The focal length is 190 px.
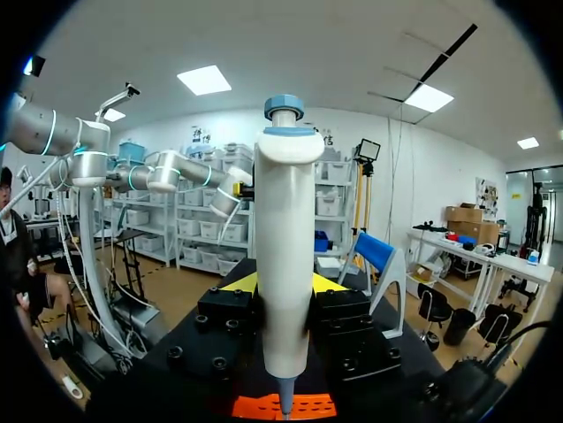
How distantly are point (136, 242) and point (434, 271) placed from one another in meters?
4.866

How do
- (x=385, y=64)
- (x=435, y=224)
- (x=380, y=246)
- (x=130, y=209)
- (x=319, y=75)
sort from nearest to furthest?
(x=380, y=246), (x=385, y=64), (x=319, y=75), (x=435, y=224), (x=130, y=209)

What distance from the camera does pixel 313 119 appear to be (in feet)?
8.616

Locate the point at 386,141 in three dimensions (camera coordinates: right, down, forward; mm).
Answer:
(1706, -1133, 2528)

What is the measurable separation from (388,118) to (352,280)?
2.948 meters

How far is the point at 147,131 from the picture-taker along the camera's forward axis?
295.0 centimetres

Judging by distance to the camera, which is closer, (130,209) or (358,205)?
(358,205)

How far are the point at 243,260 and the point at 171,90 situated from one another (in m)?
2.669

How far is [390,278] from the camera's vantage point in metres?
0.362

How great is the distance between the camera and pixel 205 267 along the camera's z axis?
2355 mm

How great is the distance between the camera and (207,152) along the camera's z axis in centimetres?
228.3

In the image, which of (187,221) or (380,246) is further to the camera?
(187,221)

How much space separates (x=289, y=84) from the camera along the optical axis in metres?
2.048

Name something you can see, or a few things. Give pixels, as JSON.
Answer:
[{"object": "cylindrical pipette", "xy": [284, 256]}]

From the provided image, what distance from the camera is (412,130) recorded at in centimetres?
246.2

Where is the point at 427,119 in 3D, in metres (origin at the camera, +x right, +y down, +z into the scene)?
(2.455, -1.539, 2.127)

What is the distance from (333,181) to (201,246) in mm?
2081

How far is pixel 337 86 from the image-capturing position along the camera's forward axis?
1951 mm
